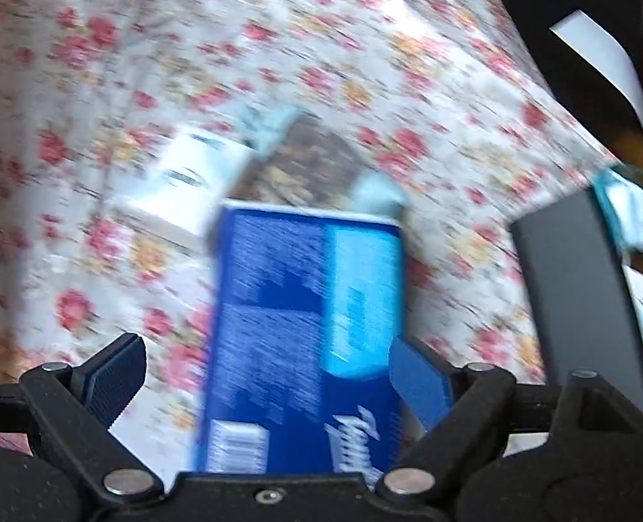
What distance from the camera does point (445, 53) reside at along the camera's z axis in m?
0.382

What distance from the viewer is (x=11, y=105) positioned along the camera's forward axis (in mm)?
249

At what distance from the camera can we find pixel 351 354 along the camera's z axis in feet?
0.688

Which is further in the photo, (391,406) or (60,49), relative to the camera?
(60,49)

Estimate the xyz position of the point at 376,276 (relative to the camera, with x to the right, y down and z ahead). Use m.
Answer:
(0.027, 0.007, 0.228)

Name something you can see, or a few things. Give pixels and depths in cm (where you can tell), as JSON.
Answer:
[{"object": "flat black lid", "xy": [580, 300], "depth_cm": 27.3}, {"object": "blue tissue pack", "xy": [305, 326], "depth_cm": 21.1}, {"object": "dark clear bag", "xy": [312, 160]}, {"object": "floral cloth", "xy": [12, 71], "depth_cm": 25.1}, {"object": "small white pack", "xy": [191, 179], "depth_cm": 26.4}]

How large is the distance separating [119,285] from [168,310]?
33 millimetres

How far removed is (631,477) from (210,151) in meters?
0.265

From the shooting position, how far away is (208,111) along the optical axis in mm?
320

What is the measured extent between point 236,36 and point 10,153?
0.205 meters

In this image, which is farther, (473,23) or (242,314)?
(473,23)

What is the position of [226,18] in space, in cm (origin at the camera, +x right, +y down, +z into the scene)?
(-7.8, -20.8, 36.5)

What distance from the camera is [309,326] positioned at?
0.211m

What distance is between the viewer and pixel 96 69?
295 millimetres

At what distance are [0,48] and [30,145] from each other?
0.239 ft

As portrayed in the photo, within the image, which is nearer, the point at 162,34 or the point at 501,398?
the point at 501,398

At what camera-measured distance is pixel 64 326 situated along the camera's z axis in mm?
241

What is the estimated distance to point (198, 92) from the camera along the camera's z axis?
0.323 meters
